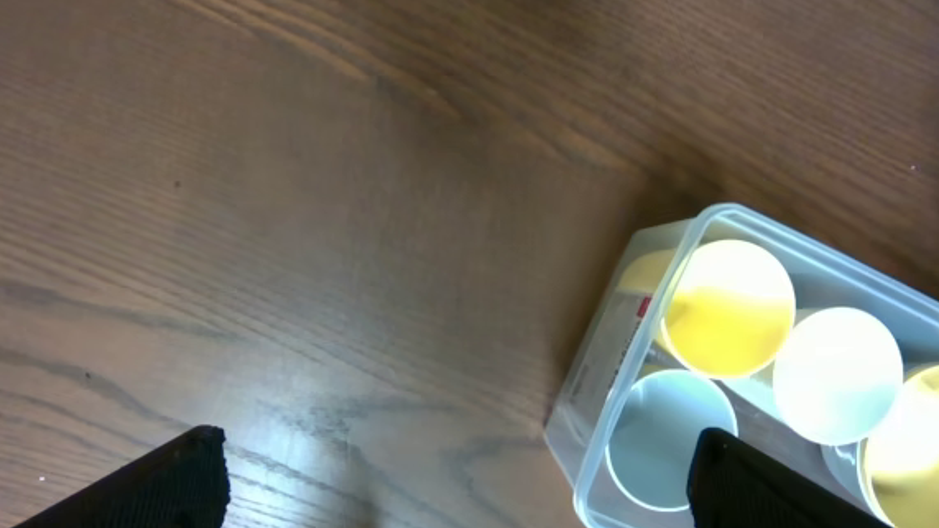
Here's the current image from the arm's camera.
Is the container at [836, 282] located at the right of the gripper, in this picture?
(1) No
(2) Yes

(2)

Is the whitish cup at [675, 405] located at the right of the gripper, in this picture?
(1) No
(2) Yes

(2)

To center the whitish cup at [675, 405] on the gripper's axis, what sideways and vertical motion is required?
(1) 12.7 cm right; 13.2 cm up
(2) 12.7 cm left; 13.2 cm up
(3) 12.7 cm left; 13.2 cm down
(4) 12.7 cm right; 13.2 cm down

(4)

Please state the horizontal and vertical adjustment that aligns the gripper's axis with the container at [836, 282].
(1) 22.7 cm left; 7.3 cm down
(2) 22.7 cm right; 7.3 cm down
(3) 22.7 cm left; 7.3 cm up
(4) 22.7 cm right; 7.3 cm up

(2)

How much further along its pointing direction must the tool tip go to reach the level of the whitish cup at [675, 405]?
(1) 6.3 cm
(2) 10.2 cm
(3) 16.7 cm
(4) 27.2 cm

(3)

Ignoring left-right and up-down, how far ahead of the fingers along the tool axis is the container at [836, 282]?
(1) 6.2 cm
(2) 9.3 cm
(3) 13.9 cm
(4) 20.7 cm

(4)

